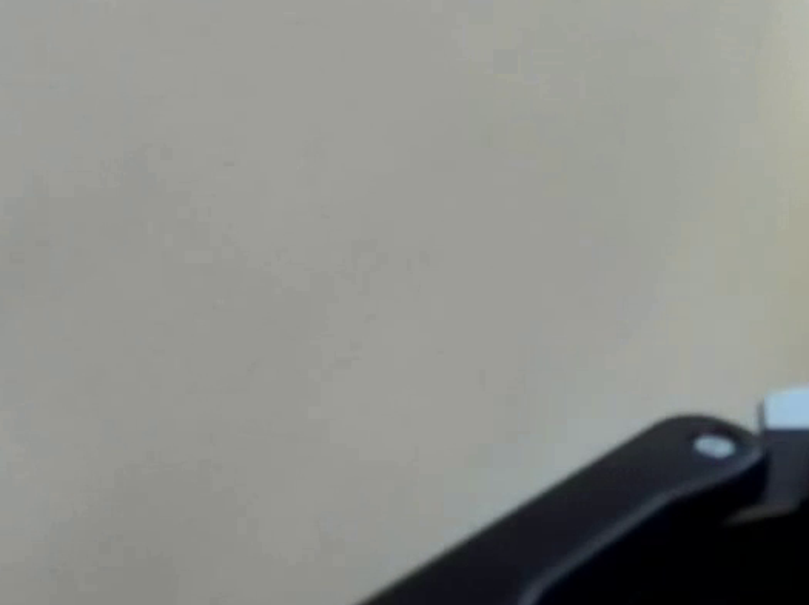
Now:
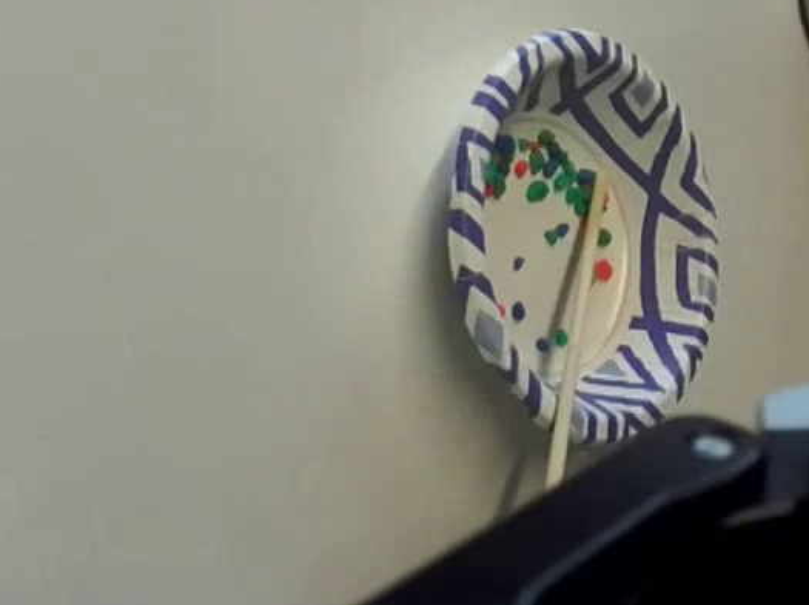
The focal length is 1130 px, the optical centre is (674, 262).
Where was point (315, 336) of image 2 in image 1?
[793, 105]
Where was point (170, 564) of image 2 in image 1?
[687, 268]
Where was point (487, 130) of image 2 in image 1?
out of view
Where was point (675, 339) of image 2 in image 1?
out of view
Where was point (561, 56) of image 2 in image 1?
out of view
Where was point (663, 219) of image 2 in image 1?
out of view
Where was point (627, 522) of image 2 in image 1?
on the gripper
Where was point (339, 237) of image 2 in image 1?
out of view
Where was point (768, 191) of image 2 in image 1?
out of view
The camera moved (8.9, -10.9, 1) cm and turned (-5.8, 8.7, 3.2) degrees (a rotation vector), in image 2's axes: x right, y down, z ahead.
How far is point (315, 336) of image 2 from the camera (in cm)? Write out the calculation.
Same point in image 1: (793, 105)
Lens distortion: small
Corrected for the turn = (793, 105) rotated by (5.8, -8.7, -3.2) degrees = (609, -15)
Shift in y = -15 − 336 = -351 px
Pixels from centre = -15 − 262 = -277 px
Depth = (focal length × move down − pixels from centre × move ahead) / shift = (1130 × (-10.9) − (-277) × 1) / (-351) = (-12317 − (-277)) / (-351) = -12040 / (-351) = 34.3 cm
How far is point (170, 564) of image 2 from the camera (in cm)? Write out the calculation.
Same point in image 1: (687, 268)
Lens distortion: small
Corrected for the turn = (687, 268) rotated by (5.8, -8.7, -3.2) degrees = (511, 157)
Shift in y = 157 − 564 = -407 px
Pixels from centre = 157 − 262 = -105 px
Depth = (focal length × move down − pixels from centre × move ahead) / shift = (1130 × (-10.9) − (-105) × 1) / (-407) = (-12317 − (-105)) / (-407) = -12212 / (-407) = 30.0 cm
